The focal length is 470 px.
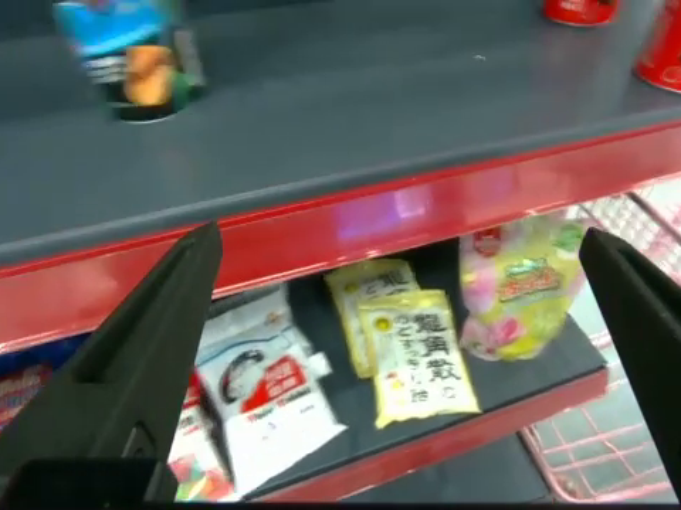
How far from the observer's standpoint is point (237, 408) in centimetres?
57.0

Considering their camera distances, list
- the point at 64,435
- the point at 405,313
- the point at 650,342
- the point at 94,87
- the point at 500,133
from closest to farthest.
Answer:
the point at 64,435 → the point at 650,342 → the point at 500,133 → the point at 94,87 → the point at 405,313

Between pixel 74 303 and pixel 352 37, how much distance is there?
11.90 inches

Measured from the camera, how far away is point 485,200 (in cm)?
27.2

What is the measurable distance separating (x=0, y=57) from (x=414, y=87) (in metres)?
0.349

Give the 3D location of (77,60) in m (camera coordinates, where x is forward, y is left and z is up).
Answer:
(0.398, 0.215, 0.160)

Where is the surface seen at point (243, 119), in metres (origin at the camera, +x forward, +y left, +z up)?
(0.308, 0.063, 0.087)

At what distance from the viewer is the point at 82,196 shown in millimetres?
260

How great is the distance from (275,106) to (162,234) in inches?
5.05

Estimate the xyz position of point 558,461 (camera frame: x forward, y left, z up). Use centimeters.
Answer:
(97.3, -47.0, -44.7)

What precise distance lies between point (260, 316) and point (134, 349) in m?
0.560

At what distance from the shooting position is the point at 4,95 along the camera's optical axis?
0.357 meters

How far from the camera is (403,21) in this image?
42.8 cm

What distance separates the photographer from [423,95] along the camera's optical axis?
321 millimetres

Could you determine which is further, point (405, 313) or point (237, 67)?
point (405, 313)

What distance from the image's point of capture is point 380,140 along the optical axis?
0.280 m

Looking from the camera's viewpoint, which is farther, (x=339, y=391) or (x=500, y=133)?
(x=339, y=391)

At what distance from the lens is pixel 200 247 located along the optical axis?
11.8 cm

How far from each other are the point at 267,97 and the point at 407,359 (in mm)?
407

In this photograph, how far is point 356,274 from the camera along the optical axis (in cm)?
73.3

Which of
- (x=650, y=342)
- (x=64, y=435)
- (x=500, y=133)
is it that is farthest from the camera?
(x=500, y=133)

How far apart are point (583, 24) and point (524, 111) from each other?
17.9cm

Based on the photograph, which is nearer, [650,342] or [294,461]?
[650,342]
